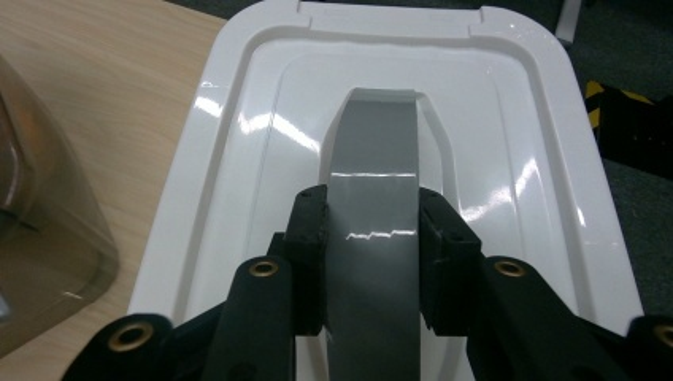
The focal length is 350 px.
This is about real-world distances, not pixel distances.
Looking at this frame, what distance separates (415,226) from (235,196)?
0.08 metres

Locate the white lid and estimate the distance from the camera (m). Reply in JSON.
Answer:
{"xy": [508, 159], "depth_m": 0.150}

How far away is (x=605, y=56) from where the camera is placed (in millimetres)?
1357

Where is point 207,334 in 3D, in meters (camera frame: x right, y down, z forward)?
(-0.024, 0.027, 0.065)

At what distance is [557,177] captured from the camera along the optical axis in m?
0.14

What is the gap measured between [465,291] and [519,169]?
9.3 cm

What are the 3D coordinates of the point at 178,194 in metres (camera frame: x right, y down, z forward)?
(-0.058, 0.002, 0.127)

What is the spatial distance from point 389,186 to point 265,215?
5.7 cm

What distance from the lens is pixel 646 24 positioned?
147.2 cm

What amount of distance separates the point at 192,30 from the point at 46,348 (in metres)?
0.31

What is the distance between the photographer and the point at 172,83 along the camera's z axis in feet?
1.08

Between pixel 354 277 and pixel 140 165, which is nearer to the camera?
pixel 354 277

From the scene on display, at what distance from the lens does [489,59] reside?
17.8cm

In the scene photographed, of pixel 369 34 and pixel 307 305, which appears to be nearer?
pixel 307 305

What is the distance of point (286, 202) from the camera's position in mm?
131

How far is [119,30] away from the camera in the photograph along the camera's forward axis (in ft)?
1.18

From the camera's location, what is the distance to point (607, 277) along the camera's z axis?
10.7cm
